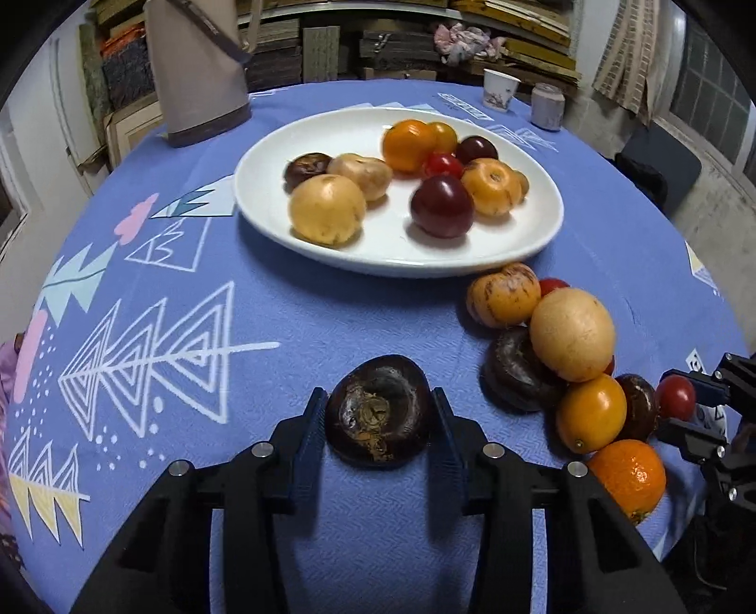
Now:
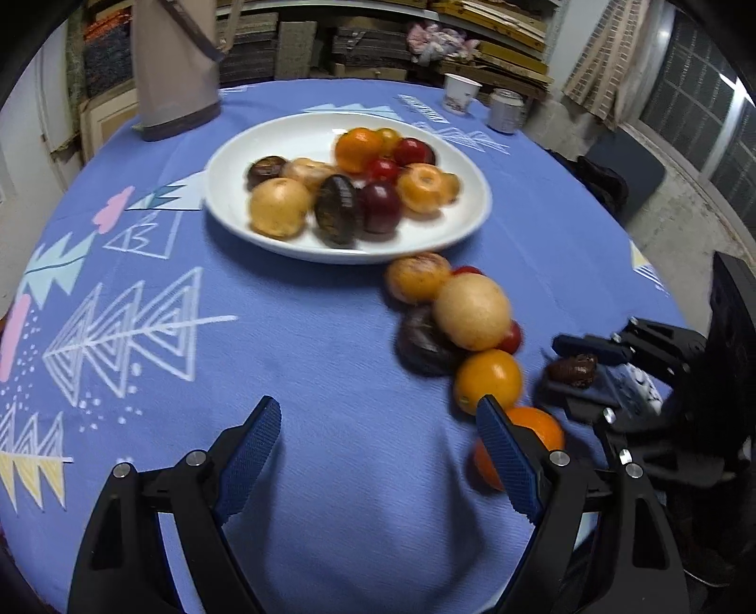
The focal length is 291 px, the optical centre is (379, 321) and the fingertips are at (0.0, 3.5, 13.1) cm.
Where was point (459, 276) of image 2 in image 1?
[553, 292]
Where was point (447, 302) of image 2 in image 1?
[548, 326]
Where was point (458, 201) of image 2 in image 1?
[526, 202]
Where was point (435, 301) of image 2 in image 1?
[531, 324]
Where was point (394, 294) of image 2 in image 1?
[477, 316]
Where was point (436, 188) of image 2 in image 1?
[505, 186]
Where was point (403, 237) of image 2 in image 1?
[472, 244]
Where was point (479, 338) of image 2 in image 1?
[590, 368]
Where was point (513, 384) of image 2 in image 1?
[622, 418]
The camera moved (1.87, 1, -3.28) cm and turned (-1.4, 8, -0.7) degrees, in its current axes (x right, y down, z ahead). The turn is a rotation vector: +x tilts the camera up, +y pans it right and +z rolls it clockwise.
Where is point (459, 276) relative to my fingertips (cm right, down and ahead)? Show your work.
Same point in image 1: (553, 292)
Lens distortion: too large to triangulate
Depth ≈ 15.1 cm
Right of the camera ≈ 4.3 cm
Down from the camera ≈ -2.4 cm
From the fingertips = (right, down, depth) − fingertips = (4.3, -2.4, 15.1) − (0.0, 3.5, 13.1) = (4.3, -5.9, 2.0) cm
Between the fingers? no
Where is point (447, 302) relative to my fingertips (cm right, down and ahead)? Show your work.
Same point in image 1: (548, 326)
Lens distortion: too large to triangulate
Depth ≈ 14.7 cm
Right of the camera = (x − centre x) × depth ÷ focal length = (447 − 379) × 14.7 ÷ 291 = 3.4 cm
Down from the camera = (y − centre y) × depth ÷ focal length = (302 − 321) × 14.7 ÷ 291 = -1.0 cm
From the fingertips = (right, down, depth) − fingertips = (3.4, -1.0, 14.7) − (0.0, 3.5, 13.1) = (3.4, -4.5, 1.6) cm
Between the fingers? no
